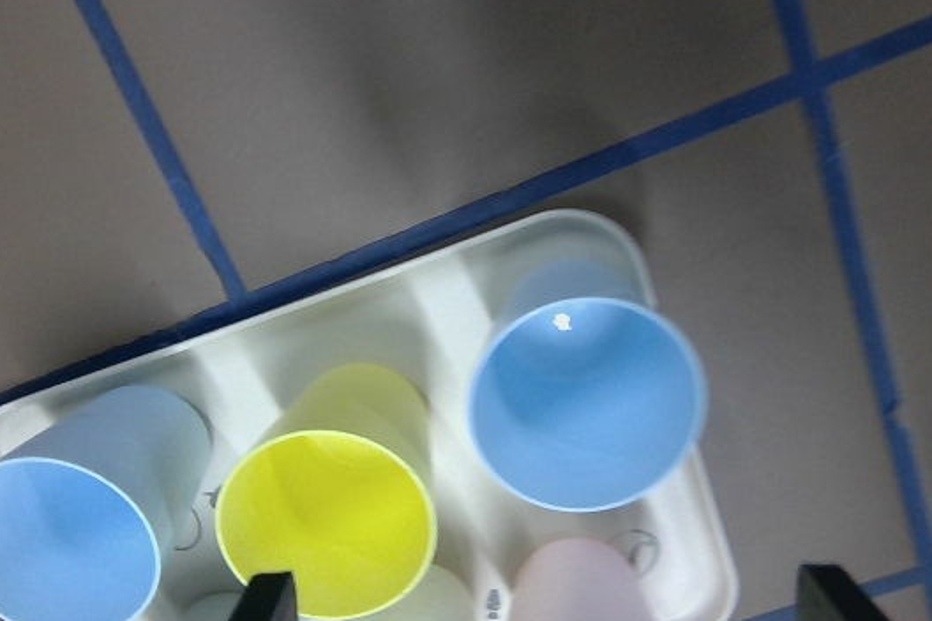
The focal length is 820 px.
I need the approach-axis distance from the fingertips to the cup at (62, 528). ~13 centimeters
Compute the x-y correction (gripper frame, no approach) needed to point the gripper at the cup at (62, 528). 16 centimeters left, 4 centimeters down
